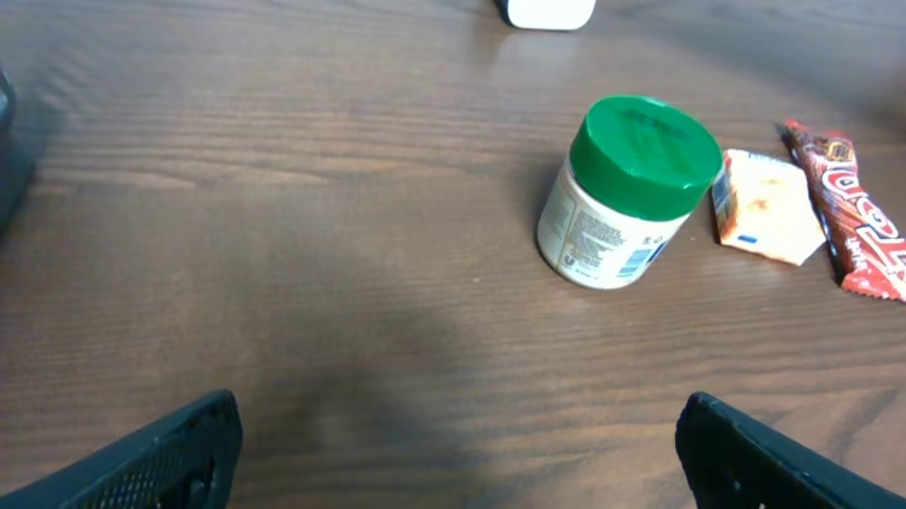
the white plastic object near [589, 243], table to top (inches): 2.2
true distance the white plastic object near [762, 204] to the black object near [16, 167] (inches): 16.6
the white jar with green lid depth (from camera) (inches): 7.7
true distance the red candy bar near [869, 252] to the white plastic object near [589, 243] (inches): 8.0
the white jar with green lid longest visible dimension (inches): 3.9
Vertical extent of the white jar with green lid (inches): 3.3
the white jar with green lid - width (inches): 2.4
